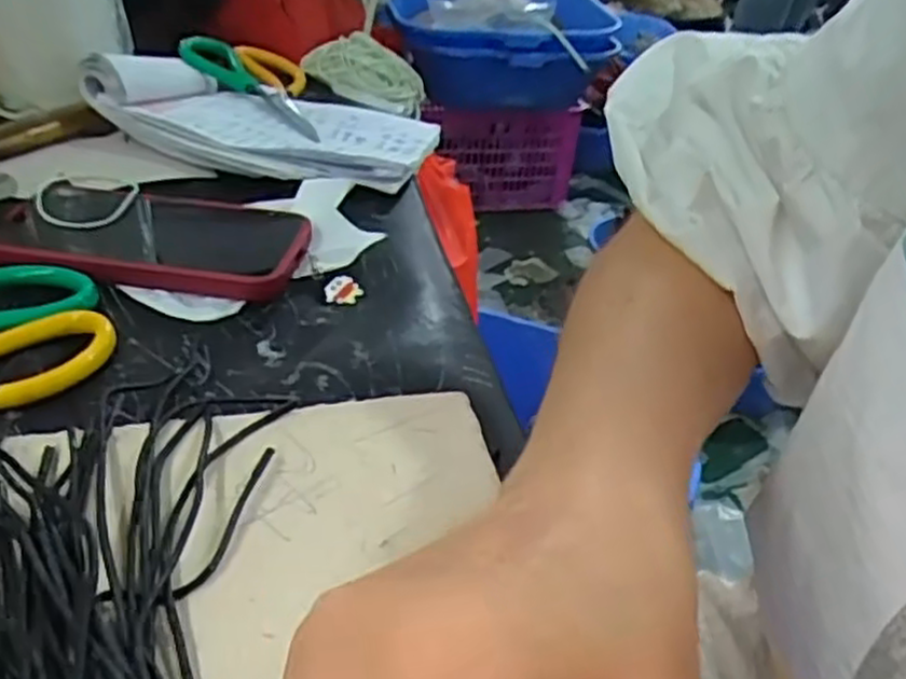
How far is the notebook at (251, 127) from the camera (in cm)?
58.0
